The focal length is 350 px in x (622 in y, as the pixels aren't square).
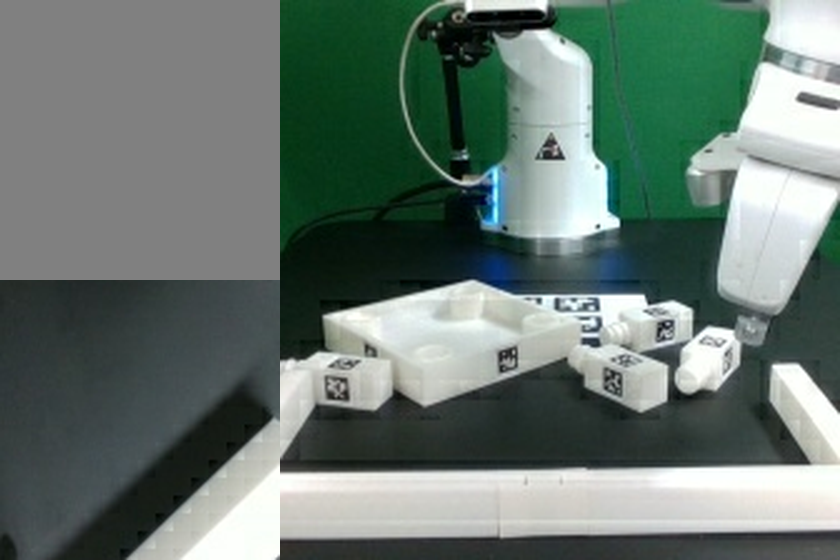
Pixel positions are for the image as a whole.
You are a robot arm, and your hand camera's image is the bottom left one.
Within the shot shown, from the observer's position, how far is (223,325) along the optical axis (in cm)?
17.1

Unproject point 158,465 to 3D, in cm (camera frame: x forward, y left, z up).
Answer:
(17.5, -0.9, -1.3)

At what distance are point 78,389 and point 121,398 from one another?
2.0 centimetres

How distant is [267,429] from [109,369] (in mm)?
78

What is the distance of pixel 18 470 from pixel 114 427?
0.05 meters

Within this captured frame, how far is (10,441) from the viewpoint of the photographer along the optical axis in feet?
0.55

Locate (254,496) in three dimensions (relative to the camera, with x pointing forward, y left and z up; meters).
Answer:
(0.150, -0.049, -0.018)

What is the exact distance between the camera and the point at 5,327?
0.16 meters

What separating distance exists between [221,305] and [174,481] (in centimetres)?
5.4

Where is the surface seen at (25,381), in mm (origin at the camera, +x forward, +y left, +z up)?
(164, 54, 10)

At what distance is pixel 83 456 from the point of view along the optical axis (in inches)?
6.73

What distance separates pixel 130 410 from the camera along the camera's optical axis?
171mm

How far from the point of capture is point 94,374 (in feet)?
0.55

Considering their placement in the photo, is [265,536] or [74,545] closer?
[265,536]

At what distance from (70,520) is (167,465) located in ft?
0.17

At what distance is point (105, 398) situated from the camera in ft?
0.56

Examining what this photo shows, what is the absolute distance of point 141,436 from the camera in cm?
17.3

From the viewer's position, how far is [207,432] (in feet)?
0.58

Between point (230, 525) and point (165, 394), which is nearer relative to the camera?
point (230, 525)

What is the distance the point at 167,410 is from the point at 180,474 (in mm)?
20
